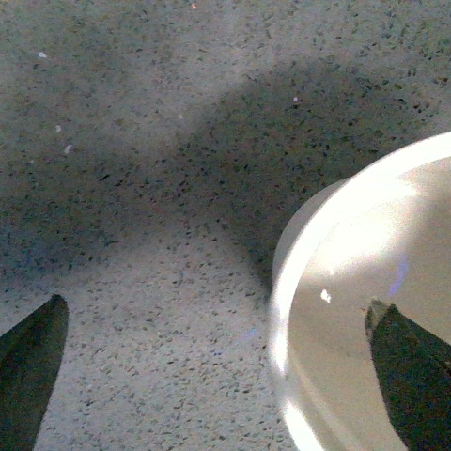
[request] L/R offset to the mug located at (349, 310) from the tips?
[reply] That's 2.6 inches right.
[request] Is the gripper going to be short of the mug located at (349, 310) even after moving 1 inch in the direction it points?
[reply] Yep.
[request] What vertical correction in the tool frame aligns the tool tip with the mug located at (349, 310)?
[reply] That's 1.7 inches down, gripper frame.
